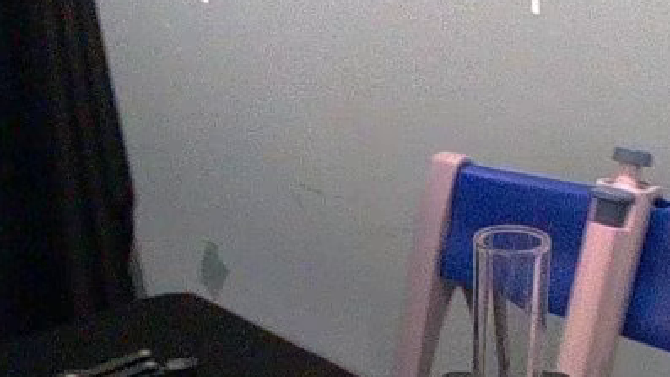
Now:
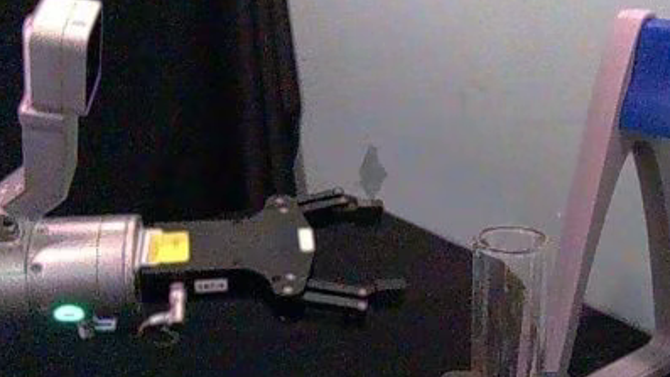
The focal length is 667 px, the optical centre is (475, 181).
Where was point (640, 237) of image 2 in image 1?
hidden
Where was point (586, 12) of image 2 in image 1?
[416, 123]
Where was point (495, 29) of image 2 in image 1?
[329, 132]
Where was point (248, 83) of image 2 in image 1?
[70, 177]
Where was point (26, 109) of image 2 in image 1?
out of view
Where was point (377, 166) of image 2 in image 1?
[217, 263]
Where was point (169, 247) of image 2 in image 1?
out of view
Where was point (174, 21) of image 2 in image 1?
out of view
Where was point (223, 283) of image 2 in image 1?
out of view
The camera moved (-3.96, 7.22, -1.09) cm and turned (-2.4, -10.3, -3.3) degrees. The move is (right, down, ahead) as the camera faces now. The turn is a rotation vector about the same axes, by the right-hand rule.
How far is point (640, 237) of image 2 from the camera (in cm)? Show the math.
Same point in image 1: hidden, so can't triangulate
Depth ≈ 57.0 cm
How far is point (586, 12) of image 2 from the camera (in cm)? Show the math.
Same point in image 1: (416, 123)
Lens distortion: small
Corrected for the turn = (416, 123) rotated by (2.4, 10.3, 3.3) degrees = (540, 95)
Disparity in y = 95 - 12 = 83 px
Pixels from centre = 95 - 181 = -86 px
Depth = (focal length * move down - pixels from centre * move ahead) / disparity = (667 * 7.22 - (-86) * (-1.09)) / 83 = (4815.74 - 93.74) / 83 = 4722 / 83 = 56.9 cm
